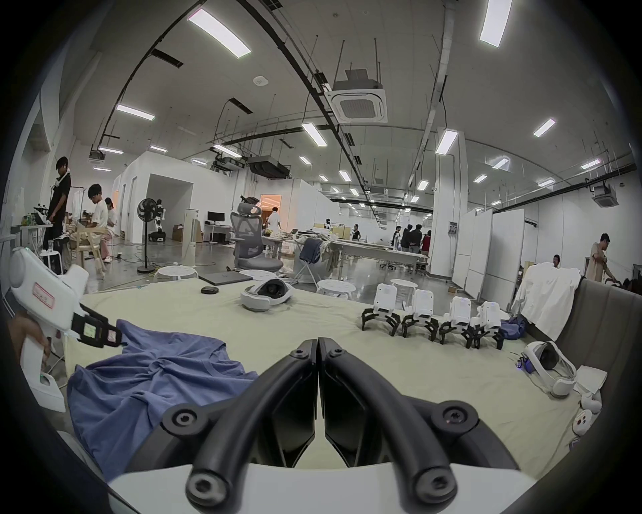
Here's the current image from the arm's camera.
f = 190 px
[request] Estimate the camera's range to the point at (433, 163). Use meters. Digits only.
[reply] 5.582
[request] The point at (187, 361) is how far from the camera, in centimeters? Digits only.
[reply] 32.3
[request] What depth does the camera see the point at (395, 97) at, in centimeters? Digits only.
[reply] 379.7
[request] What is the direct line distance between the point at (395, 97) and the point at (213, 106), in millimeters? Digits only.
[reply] 5939
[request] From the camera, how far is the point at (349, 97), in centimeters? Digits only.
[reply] 246.3
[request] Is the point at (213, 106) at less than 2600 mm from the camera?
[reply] No.
